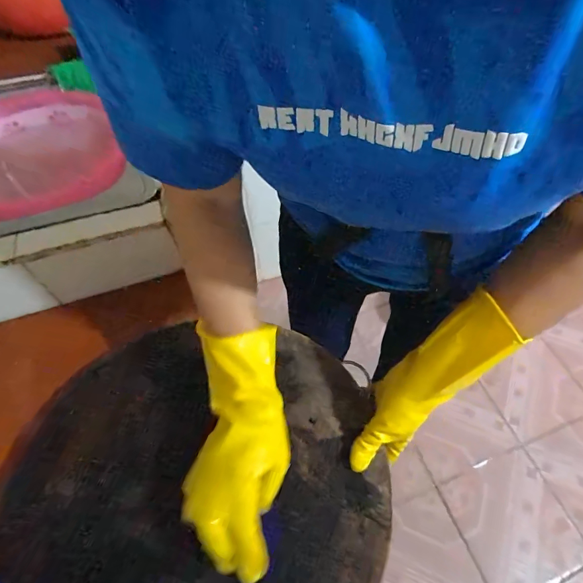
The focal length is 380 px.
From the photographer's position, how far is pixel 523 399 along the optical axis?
1191mm

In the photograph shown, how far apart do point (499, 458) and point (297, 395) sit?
945mm

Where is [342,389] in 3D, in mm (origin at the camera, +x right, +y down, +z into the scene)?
(69, 126, 488)

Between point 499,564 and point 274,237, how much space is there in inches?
40.96

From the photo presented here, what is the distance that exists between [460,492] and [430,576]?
22.2 cm

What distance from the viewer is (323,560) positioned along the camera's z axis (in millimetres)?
396

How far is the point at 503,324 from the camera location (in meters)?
0.344

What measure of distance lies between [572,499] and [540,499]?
0.097m

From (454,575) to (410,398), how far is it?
885 millimetres

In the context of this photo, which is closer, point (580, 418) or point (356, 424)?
point (356, 424)

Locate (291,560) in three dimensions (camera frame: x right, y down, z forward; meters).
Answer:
(0.003, 0.280, 0.401)

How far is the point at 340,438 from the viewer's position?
45.4 cm

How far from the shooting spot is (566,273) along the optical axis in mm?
320

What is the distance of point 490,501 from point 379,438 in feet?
2.901

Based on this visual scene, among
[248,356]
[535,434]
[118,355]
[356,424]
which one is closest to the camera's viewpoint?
[248,356]

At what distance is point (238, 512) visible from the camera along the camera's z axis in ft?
1.172

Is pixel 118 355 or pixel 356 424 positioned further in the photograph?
pixel 118 355

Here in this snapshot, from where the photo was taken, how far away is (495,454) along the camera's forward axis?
1.109 meters

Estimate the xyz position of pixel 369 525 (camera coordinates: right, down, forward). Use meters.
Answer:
(0.085, 0.249, 0.404)

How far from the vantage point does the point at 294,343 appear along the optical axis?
0.528 m

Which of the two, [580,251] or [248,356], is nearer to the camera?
[580,251]

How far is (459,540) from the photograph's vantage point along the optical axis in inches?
39.26

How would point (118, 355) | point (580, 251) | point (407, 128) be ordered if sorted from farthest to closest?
point (118, 355) > point (580, 251) > point (407, 128)
